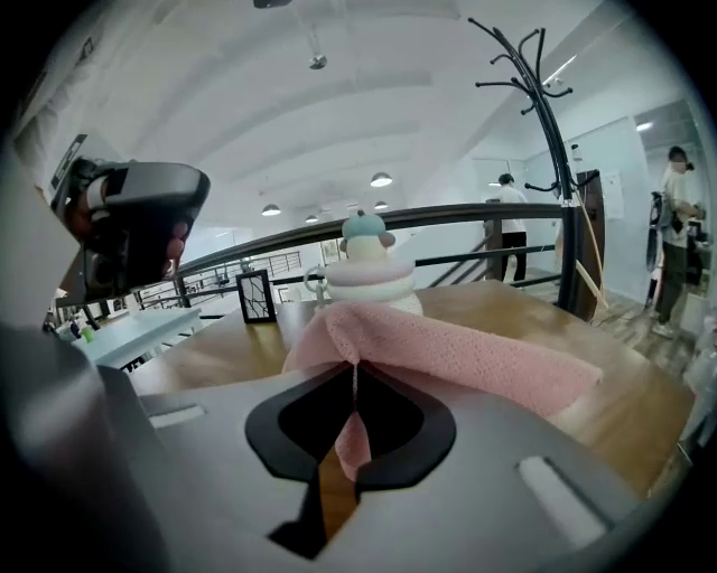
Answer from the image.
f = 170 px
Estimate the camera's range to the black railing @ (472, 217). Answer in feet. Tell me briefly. About 2.1 ft from the camera.
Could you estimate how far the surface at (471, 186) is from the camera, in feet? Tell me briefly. It's roughly 8.5 ft from the lens.
